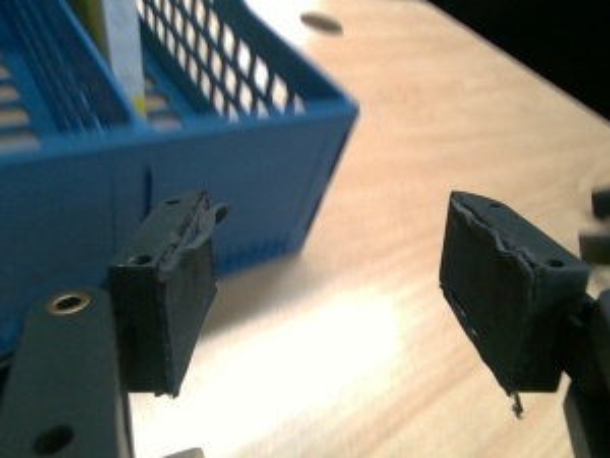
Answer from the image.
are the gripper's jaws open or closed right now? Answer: open
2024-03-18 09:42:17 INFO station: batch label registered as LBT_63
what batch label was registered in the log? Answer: LBT_63
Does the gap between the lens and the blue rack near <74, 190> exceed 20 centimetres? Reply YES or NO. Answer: NO
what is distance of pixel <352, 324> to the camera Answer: 21.5 centimetres
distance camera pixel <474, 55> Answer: 54.1 centimetres
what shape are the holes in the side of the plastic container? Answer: they look like slanted, elongated diamonds or ovals.
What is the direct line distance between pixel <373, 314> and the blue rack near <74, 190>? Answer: 15.0 centimetres
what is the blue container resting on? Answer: a light wooden surface
